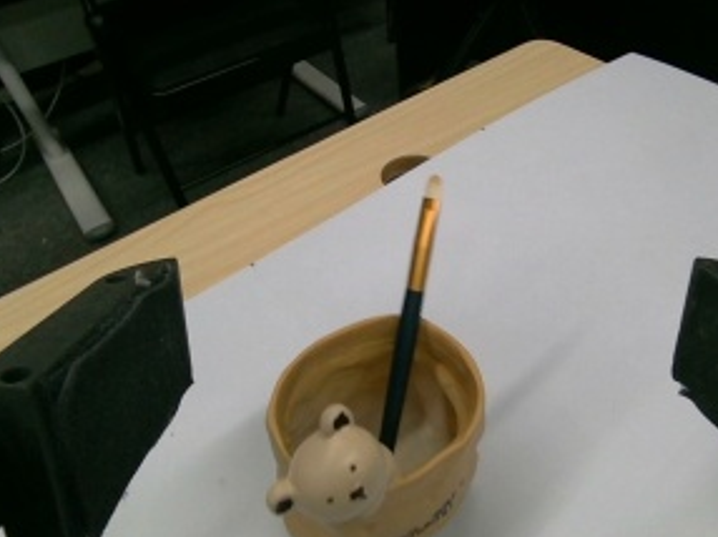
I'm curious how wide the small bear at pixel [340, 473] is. 1.1 inches
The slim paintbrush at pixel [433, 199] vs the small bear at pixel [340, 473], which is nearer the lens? the small bear
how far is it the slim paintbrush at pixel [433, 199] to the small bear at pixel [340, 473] 4.0 inches
